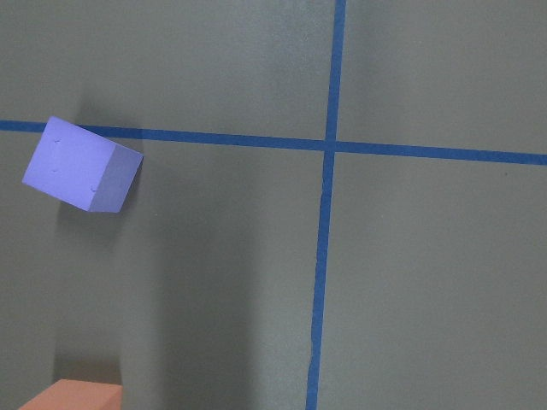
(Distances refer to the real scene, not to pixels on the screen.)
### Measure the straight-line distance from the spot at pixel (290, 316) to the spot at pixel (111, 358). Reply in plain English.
A straight line from the spot at pixel (290, 316) to the spot at pixel (111, 358) would be 17.4 centimetres long.

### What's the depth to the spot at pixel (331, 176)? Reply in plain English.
From the viewpoint of this photo, the spot at pixel (331, 176) is 37.1 centimetres away.

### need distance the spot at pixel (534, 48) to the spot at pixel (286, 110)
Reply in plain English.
The distance separating the spot at pixel (534, 48) and the spot at pixel (286, 110) is roughly 23.9 centimetres.

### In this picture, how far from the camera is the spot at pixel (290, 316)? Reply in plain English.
Along the camera's viewing axis, the spot at pixel (290, 316) is 36.8 centimetres out.

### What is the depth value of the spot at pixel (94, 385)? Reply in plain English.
The spot at pixel (94, 385) has a depth from the camera of 36.6 centimetres.

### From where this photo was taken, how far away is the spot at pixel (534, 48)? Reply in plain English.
From the look of it, the spot at pixel (534, 48) is 36.7 centimetres from the camera.

